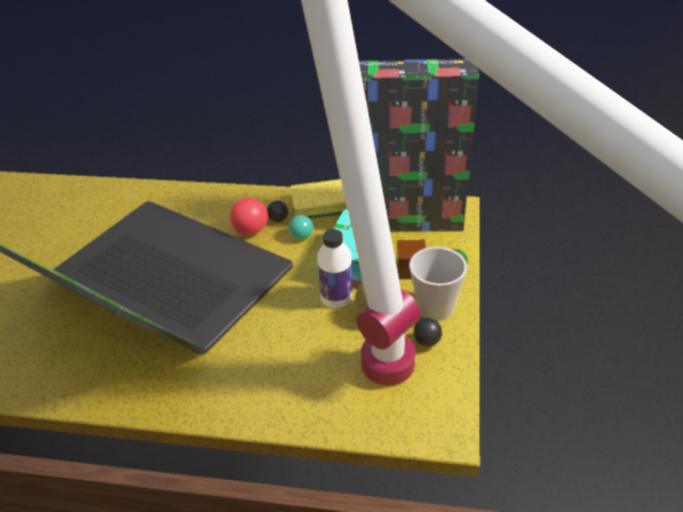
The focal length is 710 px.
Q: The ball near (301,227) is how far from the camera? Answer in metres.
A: 1.22
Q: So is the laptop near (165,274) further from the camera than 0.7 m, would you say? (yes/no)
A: yes
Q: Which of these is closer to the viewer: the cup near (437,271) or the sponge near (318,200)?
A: cup
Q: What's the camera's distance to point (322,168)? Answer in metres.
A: 2.61
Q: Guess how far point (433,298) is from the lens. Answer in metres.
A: 1.05
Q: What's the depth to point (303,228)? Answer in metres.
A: 1.22
